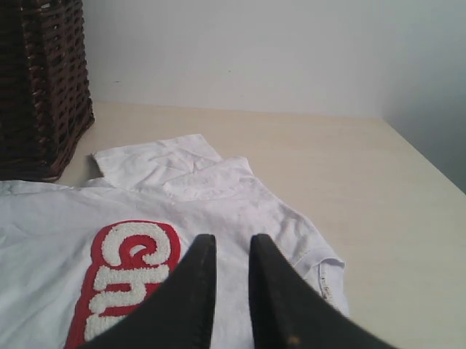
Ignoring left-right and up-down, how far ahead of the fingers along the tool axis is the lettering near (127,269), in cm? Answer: The lettering near (127,269) is 16.4 centimeters ahead.
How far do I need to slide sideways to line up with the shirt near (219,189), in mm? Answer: 12 millimeters left, approximately.
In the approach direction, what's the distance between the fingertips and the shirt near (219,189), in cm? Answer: 30.2 centimeters in the pointing direction.
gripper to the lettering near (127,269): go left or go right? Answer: From what I can see, left.
